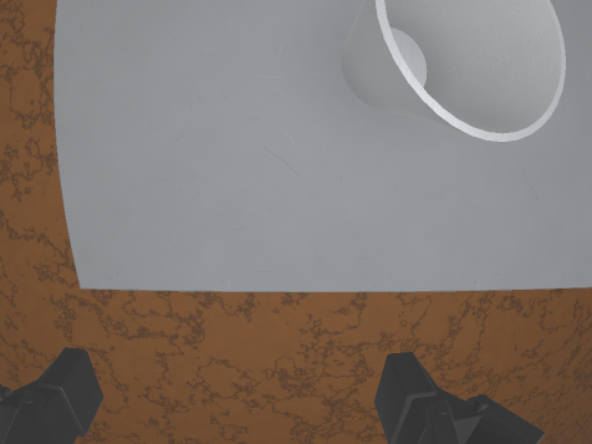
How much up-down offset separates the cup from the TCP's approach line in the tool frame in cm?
up: 14.0 centimetres

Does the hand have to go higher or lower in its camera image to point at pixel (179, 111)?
up

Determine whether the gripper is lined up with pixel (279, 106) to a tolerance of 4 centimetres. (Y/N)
N

